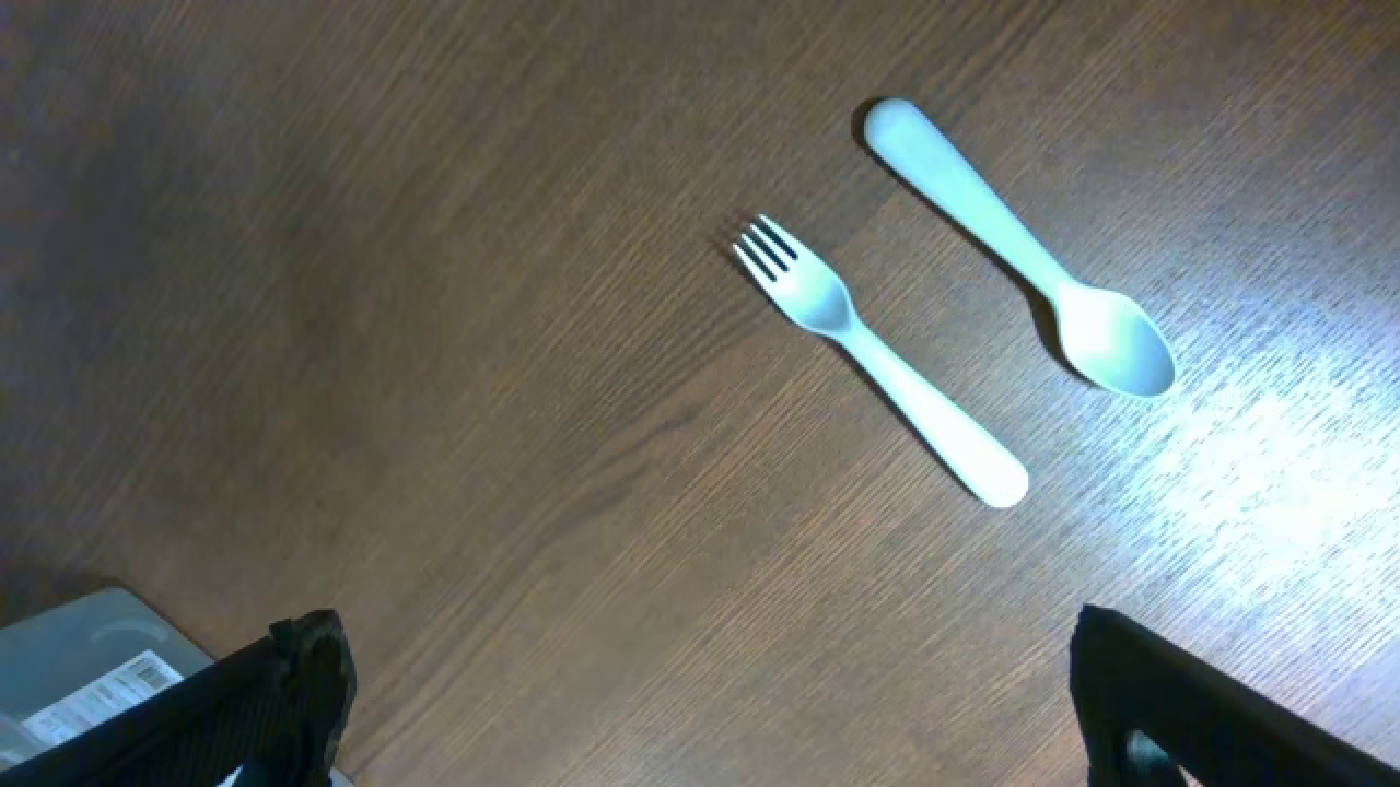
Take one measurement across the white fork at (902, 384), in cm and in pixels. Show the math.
Real span ≈ 15.9 cm
Endpoints: (748, 230), (1017, 499)
Span in pixels = √((1017 − 748)² + (499 − 230)²) = 380 px
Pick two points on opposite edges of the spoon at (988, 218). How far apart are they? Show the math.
Real span ≈ 16.1 cm
Endpoints: (876, 106), (1162, 392)
Span in pixels = √((1162 − 876)² + (392 − 106)²) = 404 px
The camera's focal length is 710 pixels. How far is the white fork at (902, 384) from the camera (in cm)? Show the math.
Depth = focal length × real span / span in pixels = 710 × 15.9 / 380 = 29.7 cm
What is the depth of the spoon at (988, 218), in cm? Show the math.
Depth = focal length × real span / span in pixels = 710 × 16.1 / 404 = 28.3 cm
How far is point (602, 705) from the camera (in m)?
0.334
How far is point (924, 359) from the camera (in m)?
0.297
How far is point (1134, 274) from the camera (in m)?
0.286
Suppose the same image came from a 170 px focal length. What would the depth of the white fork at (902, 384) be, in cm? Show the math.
Depth = focal length × real span / span in pixels = 170 × 15.9 / 380 = 7.1 cm
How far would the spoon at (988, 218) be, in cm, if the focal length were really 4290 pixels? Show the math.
Depth = focal length × real span / span in pixels = 4290 × 16.1 / 404 = 171.0 cm
